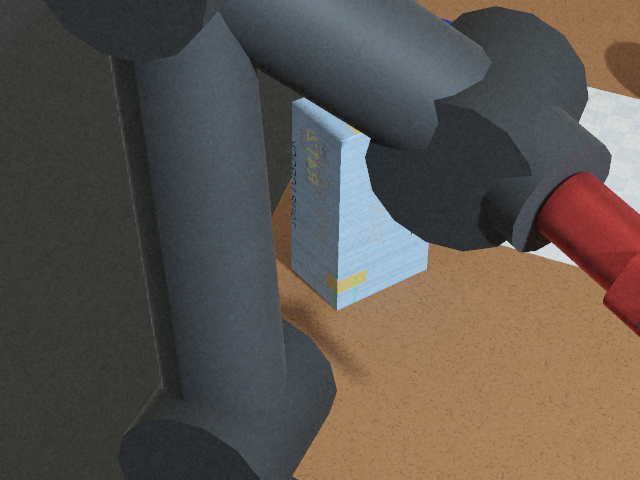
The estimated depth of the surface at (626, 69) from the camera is 5.4ft.
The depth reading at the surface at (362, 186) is 4.3ft.
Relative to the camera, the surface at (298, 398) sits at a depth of 3.5ft.
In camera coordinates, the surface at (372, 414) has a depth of 4.2ft.
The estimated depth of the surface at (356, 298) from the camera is 4.5ft.
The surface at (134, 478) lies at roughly 3.5ft from the camera.
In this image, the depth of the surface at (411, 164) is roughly 3.2ft.
